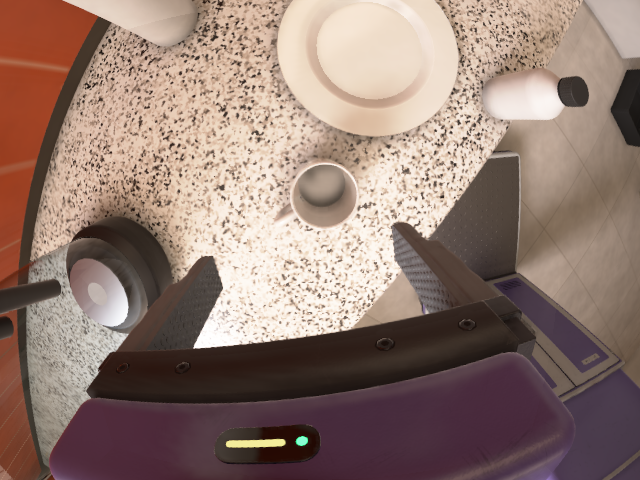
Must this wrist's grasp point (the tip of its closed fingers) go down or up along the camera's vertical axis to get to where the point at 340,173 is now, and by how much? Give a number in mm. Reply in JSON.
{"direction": "up", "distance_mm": 105}

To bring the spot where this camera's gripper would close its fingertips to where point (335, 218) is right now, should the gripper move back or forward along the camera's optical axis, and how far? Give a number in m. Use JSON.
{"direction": "forward", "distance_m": 0.192}

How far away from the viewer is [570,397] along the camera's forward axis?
588 millimetres

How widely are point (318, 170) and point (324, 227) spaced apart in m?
0.11

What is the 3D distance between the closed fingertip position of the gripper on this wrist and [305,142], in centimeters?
27.2

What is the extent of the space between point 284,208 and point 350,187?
9.5cm

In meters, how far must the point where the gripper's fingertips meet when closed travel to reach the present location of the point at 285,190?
0.27

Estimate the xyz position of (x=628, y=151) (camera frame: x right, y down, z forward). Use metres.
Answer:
(2.154, -0.618, 1.280)

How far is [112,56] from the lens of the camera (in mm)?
347

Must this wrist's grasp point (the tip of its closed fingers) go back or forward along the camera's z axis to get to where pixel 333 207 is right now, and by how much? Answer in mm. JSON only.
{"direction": "forward", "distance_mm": 238}

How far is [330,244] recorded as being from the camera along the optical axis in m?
0.47

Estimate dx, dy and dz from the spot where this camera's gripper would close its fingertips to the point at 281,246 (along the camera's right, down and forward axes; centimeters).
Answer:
(-4.9, -0.1, 27.9)

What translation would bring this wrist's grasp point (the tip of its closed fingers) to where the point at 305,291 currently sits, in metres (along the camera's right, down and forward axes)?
(-0.014, 0.073, 0.306)

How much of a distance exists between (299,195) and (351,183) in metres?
0.08

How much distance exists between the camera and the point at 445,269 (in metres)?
0.11

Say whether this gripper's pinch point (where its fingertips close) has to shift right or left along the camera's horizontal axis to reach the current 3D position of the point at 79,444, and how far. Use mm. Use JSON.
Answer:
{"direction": "left", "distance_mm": 42}

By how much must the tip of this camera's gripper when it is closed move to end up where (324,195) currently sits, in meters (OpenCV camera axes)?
(0.016, -0.075, 0.249)

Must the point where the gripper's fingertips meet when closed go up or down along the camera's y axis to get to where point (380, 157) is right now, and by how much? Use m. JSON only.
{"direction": "up", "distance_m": 0.130}

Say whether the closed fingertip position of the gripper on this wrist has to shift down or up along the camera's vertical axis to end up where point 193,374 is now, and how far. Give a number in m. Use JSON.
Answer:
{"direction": "down", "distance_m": 0.022}

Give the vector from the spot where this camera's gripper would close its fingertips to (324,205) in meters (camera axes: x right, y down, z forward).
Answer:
(0.016, -0.061, 0.254)
